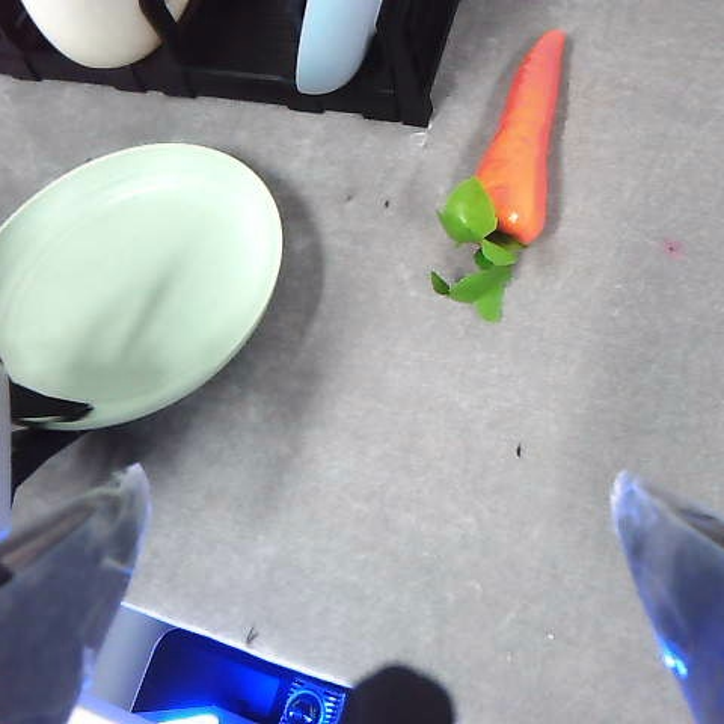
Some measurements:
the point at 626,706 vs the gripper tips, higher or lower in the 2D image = lower
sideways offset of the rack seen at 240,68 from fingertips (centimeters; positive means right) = -9
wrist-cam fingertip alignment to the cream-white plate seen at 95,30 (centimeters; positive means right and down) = (-16, -11)
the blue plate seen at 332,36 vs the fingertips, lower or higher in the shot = higher
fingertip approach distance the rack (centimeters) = 36
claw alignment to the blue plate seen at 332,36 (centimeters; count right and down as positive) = (-2, -10)
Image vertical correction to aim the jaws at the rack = up
